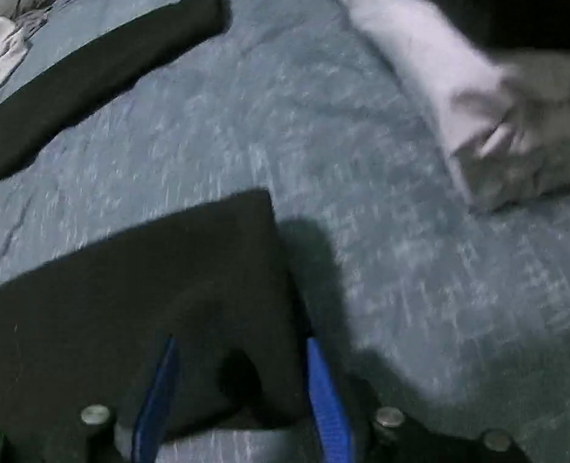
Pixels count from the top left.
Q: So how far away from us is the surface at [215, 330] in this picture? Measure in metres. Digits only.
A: 0.157
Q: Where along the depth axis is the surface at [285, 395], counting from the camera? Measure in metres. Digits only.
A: 0.133
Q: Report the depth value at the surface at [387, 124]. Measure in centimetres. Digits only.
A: 20.2
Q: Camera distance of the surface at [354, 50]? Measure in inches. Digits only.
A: 9.6
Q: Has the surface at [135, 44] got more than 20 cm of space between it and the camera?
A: yes
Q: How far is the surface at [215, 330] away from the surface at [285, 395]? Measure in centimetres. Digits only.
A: 4.4
